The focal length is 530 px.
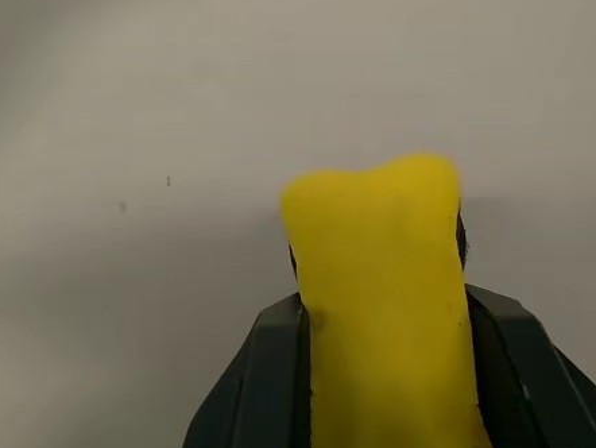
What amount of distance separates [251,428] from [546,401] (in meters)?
0.036

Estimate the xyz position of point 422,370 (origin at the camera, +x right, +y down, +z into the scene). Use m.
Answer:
(0.019, 0.022, 0.077)

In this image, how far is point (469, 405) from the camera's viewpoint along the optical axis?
0.074 m

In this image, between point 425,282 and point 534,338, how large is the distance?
19mm

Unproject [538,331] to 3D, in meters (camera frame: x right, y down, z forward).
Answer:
(0.034, 0.015, 0.072)

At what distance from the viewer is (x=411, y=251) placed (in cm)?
8.7

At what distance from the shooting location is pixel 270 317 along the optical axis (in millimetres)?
84

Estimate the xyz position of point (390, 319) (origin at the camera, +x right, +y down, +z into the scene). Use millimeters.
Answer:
(14, 15, 81)

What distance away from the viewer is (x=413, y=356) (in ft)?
0.255

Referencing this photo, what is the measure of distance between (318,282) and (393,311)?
0.045 ft

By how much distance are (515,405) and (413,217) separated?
37mm

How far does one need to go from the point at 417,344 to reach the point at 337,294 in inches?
0.60

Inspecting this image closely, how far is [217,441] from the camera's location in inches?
2.45

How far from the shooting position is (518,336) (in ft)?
0.235

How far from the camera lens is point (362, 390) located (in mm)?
78

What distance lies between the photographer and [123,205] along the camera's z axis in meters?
0.136

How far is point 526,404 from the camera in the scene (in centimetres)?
6.2
